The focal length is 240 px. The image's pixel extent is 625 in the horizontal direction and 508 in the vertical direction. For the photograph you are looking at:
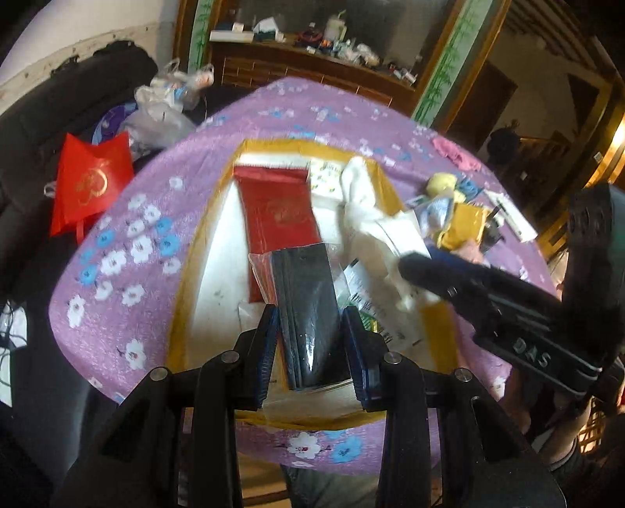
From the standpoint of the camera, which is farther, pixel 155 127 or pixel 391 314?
pixel 155 127

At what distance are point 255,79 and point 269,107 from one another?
0.938 metres

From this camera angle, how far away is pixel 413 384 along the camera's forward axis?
6.1 cm

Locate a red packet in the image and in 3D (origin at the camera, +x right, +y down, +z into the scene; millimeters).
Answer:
[277, 211], at (-29, -40, 215)

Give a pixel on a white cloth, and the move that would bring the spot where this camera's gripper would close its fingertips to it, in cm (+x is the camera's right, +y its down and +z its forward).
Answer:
(359, 192), offset (5.4, -10.3, 11.5)

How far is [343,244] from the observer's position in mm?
236

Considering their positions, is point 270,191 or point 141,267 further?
point 270,191

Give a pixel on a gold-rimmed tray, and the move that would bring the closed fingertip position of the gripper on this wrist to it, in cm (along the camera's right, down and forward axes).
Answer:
(184, 297), offset (-7.5, -1.0, -0.1)

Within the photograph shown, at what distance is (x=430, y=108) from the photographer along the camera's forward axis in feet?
3.822

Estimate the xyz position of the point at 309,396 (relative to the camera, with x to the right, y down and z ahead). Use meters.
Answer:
(0.000, 0.077, 0.116)

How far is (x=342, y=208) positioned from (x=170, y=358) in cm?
22.1

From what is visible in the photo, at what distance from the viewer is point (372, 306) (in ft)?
0.553

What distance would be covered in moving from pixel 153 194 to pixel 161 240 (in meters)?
0.066

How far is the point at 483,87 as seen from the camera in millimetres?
2771

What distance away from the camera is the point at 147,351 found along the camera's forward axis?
13.0 centimetres

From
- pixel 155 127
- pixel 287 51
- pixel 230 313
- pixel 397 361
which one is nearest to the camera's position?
pixel 397 361

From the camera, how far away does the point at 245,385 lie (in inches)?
2.58

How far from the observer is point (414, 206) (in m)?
0.334

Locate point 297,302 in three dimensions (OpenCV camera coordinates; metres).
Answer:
(-0.006, 0.023, 0.115)

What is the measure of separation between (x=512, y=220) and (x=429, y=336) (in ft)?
1.896

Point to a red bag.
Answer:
(90, 184)
